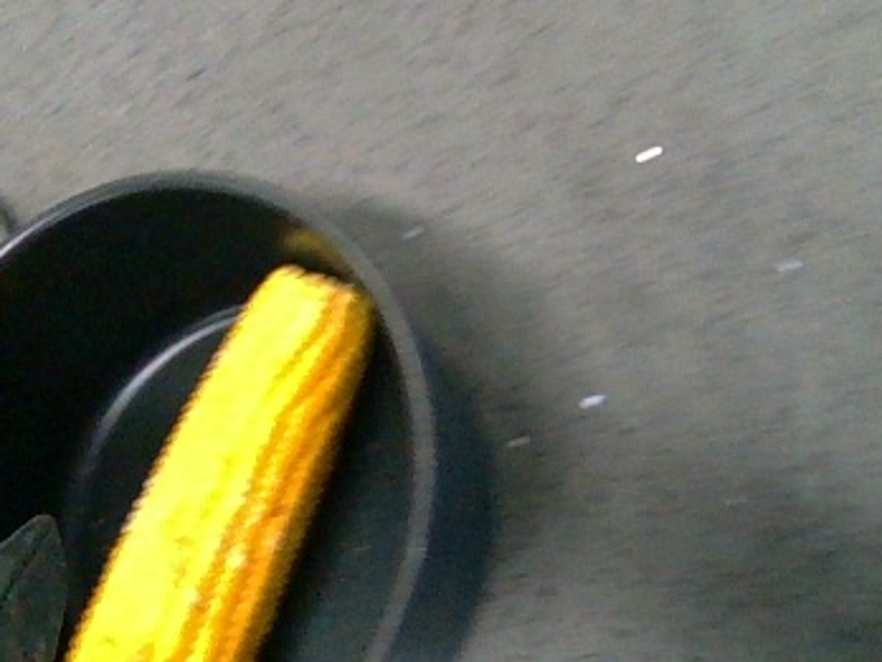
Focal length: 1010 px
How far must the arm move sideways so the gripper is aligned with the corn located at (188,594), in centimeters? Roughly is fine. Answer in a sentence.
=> I need to move sideways to line up with the corn located at (188,594), and the move is 6 centimeters to the left.
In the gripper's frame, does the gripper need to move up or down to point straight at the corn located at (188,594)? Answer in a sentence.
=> To aim directly at the corn located at (188,594), the end effector must shift, in its own frame, down.
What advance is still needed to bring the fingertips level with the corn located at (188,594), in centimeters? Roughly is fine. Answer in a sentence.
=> The forward offset of the corn located at (188,594) from the gripper's fingertips along the tool axis is 13 centimeters.
